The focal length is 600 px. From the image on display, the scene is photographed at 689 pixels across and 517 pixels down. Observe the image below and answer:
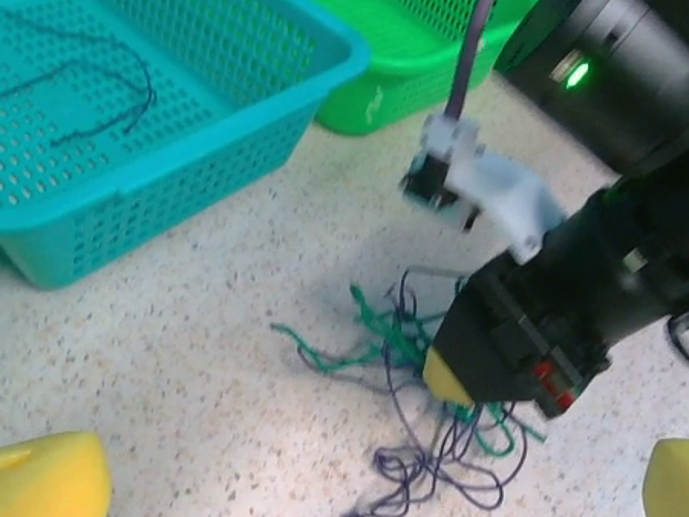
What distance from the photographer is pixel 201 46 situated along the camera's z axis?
0.466 metres

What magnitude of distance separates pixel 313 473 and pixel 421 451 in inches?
2.44

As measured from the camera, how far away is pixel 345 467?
31.6 cm

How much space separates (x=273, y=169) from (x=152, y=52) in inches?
6.43

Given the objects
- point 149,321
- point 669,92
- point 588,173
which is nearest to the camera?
point 669,92

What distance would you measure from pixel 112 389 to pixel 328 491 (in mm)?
124

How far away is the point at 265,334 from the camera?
1.171 feet

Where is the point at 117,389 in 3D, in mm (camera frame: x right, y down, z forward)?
(-119, 69, 317)

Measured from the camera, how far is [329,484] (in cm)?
30.9

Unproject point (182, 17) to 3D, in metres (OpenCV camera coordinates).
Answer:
(-0.126, -0.188, 0.466)

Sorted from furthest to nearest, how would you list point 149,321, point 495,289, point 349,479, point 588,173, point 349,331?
point 588,173, point 349,331, point 149,321, point 349,479, point 495,289

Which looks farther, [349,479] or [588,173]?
[588,173]

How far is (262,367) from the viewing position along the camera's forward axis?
1.124 feet

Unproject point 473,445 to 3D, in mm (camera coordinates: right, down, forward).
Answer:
(74, 107, 340)

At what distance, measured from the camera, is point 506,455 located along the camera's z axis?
0.338 metres

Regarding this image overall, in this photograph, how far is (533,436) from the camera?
13.80 inches

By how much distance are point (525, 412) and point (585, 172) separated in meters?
0.268

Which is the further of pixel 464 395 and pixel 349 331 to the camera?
pixel 349 331

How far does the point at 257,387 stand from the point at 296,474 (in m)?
0.053

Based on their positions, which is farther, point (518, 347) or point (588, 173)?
point (588, 173)

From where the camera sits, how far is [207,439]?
310mm

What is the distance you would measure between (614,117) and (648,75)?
1.5 centimetres

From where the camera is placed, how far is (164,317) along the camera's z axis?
1.147ft
